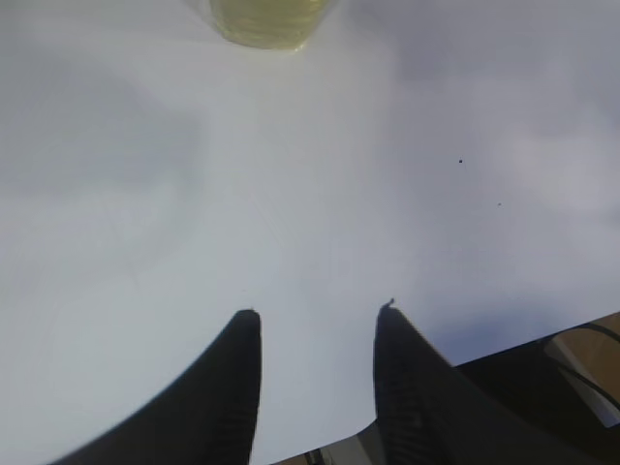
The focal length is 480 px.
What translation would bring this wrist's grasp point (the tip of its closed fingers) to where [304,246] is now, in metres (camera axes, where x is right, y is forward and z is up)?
(-0.006, 0.190, 0.013)

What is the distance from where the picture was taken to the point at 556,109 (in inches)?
12.73

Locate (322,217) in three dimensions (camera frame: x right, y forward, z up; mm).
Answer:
(7, 310, 0)

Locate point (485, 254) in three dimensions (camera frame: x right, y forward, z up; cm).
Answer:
(12.1, 33.0, -2.6)

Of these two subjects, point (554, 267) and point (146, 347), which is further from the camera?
point (554, 267)

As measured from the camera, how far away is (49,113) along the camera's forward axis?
27.9cm

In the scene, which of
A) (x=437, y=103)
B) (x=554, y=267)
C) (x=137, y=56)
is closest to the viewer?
(x=137, y=56)

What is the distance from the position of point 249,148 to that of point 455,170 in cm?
13.7

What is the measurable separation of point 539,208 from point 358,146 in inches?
5.29

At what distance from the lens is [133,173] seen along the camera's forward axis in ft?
0.95

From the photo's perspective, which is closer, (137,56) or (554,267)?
(137,56)

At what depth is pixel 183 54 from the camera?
286 millimetres

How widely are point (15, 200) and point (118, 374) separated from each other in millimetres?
123

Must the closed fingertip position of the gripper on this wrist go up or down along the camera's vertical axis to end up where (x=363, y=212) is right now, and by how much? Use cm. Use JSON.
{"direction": "up", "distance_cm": 3.5}

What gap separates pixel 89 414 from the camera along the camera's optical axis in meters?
0.30

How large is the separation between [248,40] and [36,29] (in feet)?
0.39

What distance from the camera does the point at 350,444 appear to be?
1.233 ft

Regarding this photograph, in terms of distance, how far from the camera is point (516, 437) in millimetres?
67

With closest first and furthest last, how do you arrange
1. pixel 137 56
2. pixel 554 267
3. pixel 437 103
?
1. pixel 137 56
2. pixel 437 103
3. pixel 554 267

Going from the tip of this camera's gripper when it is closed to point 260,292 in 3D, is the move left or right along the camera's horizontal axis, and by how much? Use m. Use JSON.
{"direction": "left", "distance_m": 0.035}

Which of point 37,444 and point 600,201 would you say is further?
point 600,201

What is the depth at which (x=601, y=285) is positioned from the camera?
13.60 inches

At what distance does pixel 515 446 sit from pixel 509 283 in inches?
11.53

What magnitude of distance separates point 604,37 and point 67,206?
36.2cm

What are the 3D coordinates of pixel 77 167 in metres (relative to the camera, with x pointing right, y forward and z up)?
(-0.139, 0.285, 0.030)

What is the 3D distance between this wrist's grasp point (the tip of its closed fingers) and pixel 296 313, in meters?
0.20

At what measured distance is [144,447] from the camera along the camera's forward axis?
6.5cm
